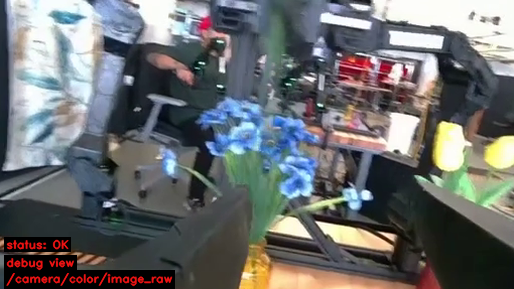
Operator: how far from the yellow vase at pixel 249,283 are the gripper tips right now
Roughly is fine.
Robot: About 37cm.
